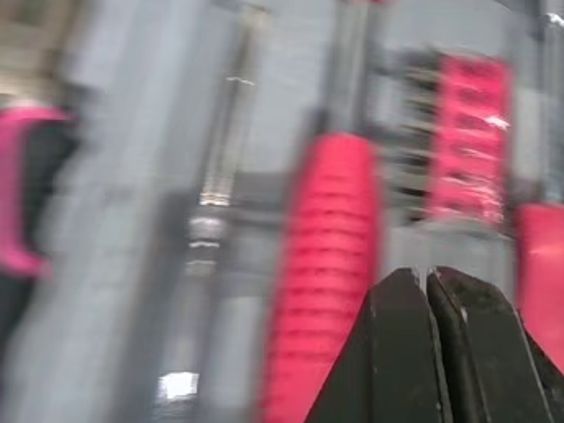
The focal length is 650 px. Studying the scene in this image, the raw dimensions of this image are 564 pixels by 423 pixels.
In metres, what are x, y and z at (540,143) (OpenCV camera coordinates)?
(0.067, -0.018, 0.161)

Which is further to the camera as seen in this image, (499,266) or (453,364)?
(499,266)

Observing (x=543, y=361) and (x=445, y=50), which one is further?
(x=445, y=50)

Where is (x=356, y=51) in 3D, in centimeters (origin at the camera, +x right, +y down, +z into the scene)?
(2.0, -4.3, 17.3)

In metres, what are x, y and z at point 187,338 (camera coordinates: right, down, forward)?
(-0.021, 0.029, 0.149)

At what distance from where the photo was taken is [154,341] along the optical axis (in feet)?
0.478

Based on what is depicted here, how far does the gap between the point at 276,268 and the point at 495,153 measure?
0.061 m

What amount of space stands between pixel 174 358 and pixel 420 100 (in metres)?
0.088

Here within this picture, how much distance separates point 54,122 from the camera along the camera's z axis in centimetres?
17.0

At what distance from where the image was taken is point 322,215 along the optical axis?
15.2cm

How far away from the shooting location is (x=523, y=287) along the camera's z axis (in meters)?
0.142

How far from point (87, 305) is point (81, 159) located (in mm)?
40

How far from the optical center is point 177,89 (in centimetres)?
16.7

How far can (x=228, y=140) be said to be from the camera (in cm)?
16.7

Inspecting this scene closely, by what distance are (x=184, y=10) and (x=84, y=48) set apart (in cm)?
2.9

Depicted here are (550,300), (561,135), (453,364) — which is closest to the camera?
(453,364)

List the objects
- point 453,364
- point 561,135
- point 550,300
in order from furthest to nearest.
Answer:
point 561,135 → point 550,300 → point 453,364

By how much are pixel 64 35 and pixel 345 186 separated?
0.089 meters

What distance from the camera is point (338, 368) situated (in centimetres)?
7.1

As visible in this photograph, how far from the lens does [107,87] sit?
17.8cm

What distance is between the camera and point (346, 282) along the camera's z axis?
14.5 cm

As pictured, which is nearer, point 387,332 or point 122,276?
point 387,332
